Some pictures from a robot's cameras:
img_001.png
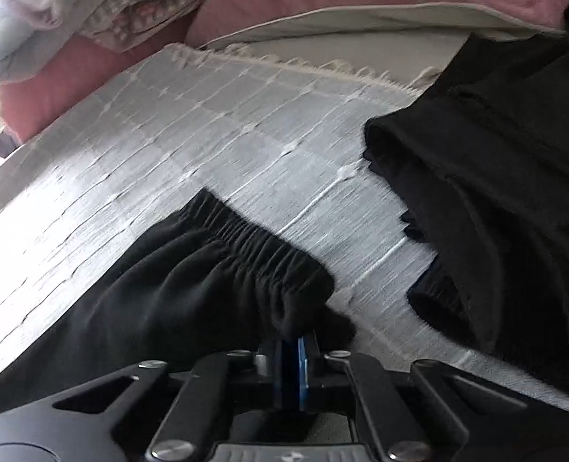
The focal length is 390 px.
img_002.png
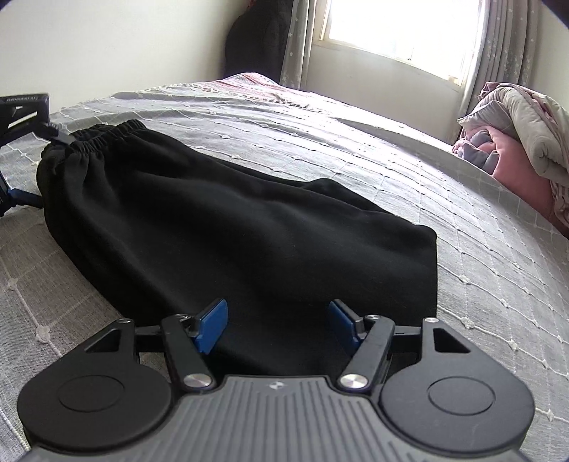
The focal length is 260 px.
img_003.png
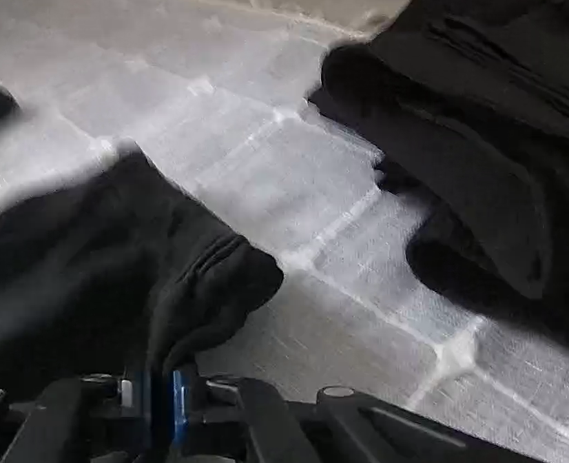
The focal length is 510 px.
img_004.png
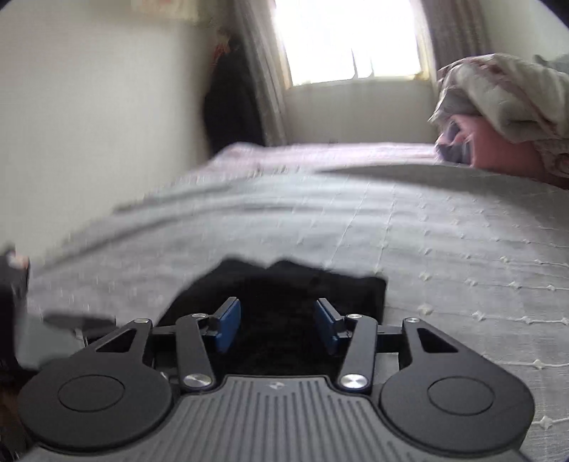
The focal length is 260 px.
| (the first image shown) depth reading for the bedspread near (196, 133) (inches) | 17.2 |
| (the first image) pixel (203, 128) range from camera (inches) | 17.2 |
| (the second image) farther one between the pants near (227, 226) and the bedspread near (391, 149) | bedspread |
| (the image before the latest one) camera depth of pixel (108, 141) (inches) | 9.8 |
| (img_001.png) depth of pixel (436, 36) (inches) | 15.4 |
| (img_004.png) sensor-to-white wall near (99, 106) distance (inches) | 47.5 |
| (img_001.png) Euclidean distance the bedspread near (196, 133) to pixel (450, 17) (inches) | 12.0 |
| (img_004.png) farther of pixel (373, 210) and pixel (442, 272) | pixel (373, 210) |
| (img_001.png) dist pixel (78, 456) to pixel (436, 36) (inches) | 18.5 |
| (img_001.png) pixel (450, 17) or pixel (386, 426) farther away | pixel (450, 17) |
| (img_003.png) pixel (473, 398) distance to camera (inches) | 5.3 |
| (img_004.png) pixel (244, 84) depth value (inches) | 78.9 |
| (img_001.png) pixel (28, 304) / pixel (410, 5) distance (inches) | 20.4 |
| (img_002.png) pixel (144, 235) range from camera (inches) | 7.1 |
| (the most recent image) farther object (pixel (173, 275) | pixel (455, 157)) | pixel (455, 157) |
